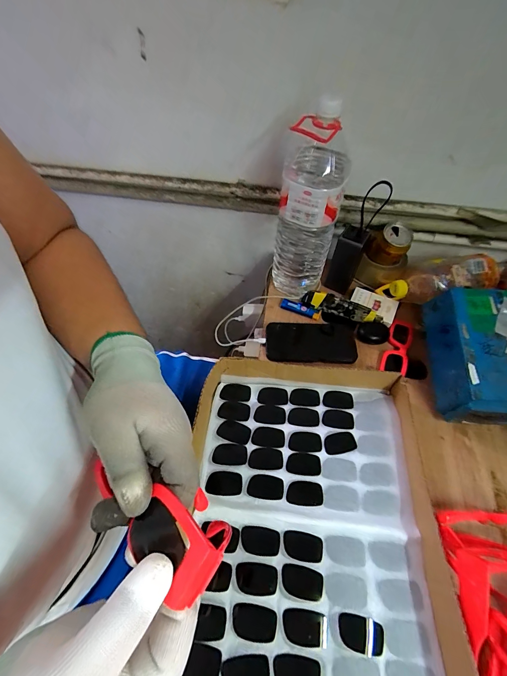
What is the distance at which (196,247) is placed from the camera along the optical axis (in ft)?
2.522

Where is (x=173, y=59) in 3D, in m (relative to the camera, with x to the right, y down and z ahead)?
(-0.129, -0.452, 0.496)

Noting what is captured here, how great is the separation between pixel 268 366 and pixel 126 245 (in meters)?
0.546

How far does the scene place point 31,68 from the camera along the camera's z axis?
0.540 metres

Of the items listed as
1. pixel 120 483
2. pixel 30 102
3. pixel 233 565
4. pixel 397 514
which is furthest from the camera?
pixel 30 102

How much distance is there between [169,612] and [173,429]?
10.3cm

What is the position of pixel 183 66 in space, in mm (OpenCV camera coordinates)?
(-114, -446, 502)

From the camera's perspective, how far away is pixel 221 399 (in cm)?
49.5

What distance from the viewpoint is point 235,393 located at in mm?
502

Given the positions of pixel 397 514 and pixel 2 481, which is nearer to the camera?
pixel 2 481

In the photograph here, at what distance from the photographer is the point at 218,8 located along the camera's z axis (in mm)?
402

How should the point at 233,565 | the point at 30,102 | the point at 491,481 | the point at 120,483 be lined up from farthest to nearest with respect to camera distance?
1. the point at 30,102
2. the point at 491,481
3. the point at 233,565
4. the point at 120,483

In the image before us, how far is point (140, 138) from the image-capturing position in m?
0.601

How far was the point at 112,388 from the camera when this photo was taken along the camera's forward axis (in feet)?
0.738

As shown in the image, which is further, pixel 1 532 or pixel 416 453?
pixel 416 453

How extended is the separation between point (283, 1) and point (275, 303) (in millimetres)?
438

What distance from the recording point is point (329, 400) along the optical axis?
504mm

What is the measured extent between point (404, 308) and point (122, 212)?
66.1cm

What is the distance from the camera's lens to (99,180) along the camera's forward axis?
622 millimetres

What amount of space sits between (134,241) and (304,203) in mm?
491

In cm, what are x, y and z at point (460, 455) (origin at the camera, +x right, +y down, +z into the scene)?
(31.9, 18.1, 47.0)

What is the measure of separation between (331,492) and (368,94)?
490 mm

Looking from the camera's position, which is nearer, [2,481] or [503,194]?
[2,481]
